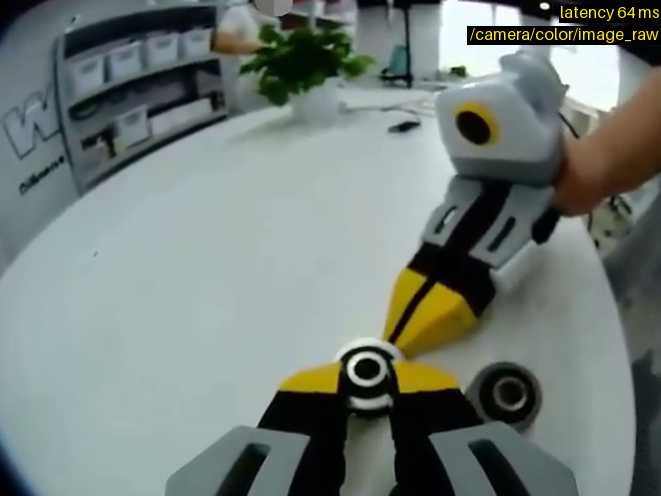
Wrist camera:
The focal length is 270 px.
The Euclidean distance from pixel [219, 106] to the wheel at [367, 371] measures 297 cm.
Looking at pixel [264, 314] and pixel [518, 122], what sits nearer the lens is pixel [518, 122].
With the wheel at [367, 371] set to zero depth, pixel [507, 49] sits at 286 cm.
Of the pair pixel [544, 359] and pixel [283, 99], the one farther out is pixel [283, 99].
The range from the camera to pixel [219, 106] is 236 cm.
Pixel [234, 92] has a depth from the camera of 176 cm.
